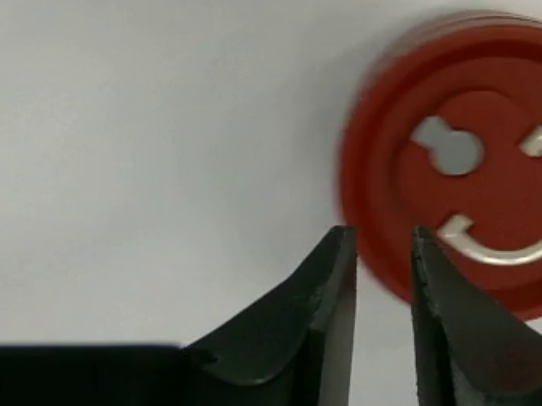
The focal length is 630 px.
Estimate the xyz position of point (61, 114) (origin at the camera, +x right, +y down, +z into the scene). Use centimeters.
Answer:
(-9.2, -4.0, 29.5)

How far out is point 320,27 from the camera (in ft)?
0.86

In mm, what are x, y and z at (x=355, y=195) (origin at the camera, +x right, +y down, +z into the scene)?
(31, -3, 223)

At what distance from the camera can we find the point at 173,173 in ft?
0.98

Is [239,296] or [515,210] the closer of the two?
[515,210]

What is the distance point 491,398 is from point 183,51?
0.829 ft

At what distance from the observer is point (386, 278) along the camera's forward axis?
23.4cm

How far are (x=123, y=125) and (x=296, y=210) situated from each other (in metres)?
0.09

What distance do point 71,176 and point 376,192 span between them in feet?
0.50

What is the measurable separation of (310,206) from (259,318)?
0.20 meters

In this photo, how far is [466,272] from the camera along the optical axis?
23.1 centimetres

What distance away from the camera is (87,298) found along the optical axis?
0.33m

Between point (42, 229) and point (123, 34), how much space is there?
0.10m

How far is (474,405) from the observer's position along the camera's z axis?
0.04 meters

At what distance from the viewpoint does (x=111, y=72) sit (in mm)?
284

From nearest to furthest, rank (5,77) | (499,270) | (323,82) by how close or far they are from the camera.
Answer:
(499,270) < (323,82) < (5,77)

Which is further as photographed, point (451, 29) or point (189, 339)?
point (189, 339)

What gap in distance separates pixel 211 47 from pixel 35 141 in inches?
3.68

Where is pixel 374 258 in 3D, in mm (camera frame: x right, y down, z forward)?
(39, 21, 232)

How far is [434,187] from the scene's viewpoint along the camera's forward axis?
21.8 cm

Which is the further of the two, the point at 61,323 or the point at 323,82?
the point at 61,323

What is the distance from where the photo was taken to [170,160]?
0.971 feet

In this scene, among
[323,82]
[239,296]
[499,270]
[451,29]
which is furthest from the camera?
[239,296]
